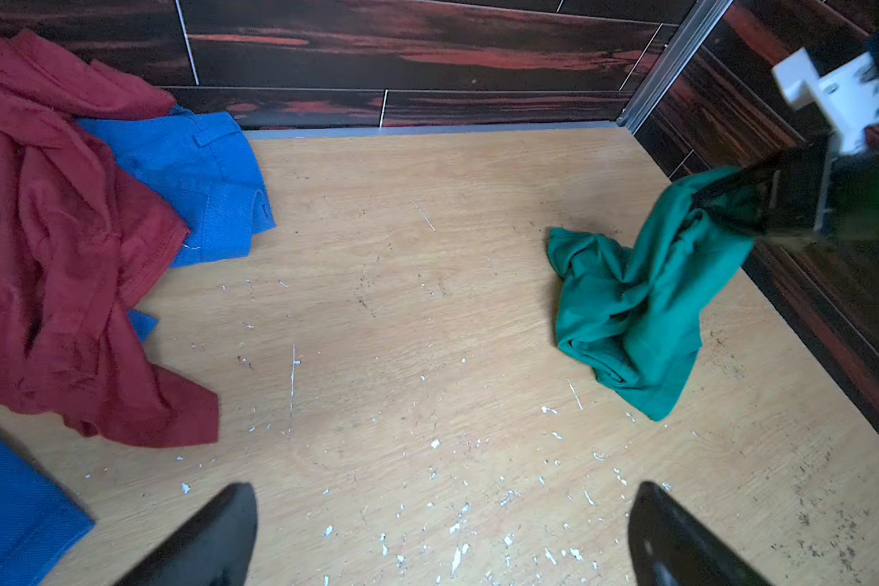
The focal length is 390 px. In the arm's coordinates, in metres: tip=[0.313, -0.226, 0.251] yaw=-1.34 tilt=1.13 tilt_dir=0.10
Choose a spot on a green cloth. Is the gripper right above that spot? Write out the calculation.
Green cloth: at (634, 298)
Going straight down, the gripper lands at: (335, 562)
Gap right in the picture ≈ 0.258 m
Gap up in the picture ≈ 0.199 m
Picture right, in the arm's axes = (cos(yaw), sin(yaw)) = (cos(-1.34), sin(-1.34)) = (0.229, -0.973)
Picture up, in the arm's axes = (-sin(yaw), cos(yaw)) = (0.973, 0.229)
Move = gap right × picture right + gap up × picture up = 0.258 × (0.229, -0.973) + 0.199 × (0.973, 0.229) = (0.253, -0.205) m
New position = tip + move = (0.313, -0.226) + (0.253, -0.205) = (0.566, -0.431) m
Length of the move = √(0.253² + (-0.205)²) = 0.326 m
Lined up (within 0.02 m)? 0.326 ≥ 0.02, so no
